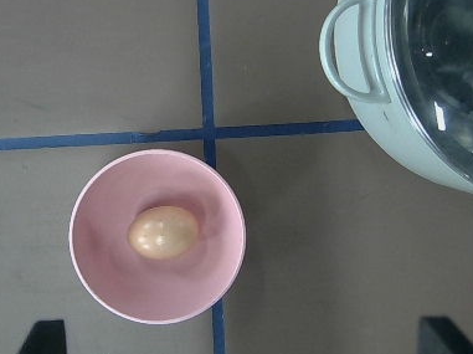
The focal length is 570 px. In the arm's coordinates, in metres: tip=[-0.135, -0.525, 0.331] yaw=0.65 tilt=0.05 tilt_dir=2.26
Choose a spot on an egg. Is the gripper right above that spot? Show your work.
Egg: pixel (165, 234)
Going straight down, the gripper lands at: (210, 181)
Error right in the image ≈ -0.038 m
Error up in the image ≈ -0.048 m
Image right, in the arm's axes = (cos(yaw), sin(yaw)) = (cos(0.65), sin(0.65)) = (0.796, 0.605)
Image up, in the arm's axes = (-sin(yaw), cos(yaw)) = (-0.605, 0.796)
Move = error right × image right + error up × image up = -0.038 × (0.796, 0.605) + (-0.048) × (-0.605, 0.796) = (-0.001, -0.061) m
New position = tip + move = (-0.135, -0.525) + (-0.001, -0.061) = (-0.136, -0.586) m
Distance to move = √((-0.001)² + (-0.061)²) = 0.061 m
Lined up (within 0.02 m)? 0.061 ≥ 0.02, so no
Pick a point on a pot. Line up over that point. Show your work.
Pot: pixel (370, 113)
Going straight down, the gripper lands at: (210, 181)
Error right in the image ≈ 0.114 m
Error up in the image ≈ 0.050 m
Image right, in the arm's axes = (cos(yaw), sin(yaw)) = (cos(0.65), sin(0.65)) = (0.796, 0.605)
Image up, in the arm's axes = (-sin(yaw), cos(yaw)) = (-0.605, 0.796)
Move = error right × image right + error up × image up = 0.114 × (0.796, 0.605) + 0.050 × (-0.605, 0.796) = (0.060, 0.109) m
New position = tip + move = (-0.135, -0.525) + (0.060, 0.109) = (-0.075, -0.416) m
Distance to move = √(0.060² + 0.109²) = 0.124 m
Lined up before the move (within 0.02 m)? 0.124 ≥ 0.02, so no
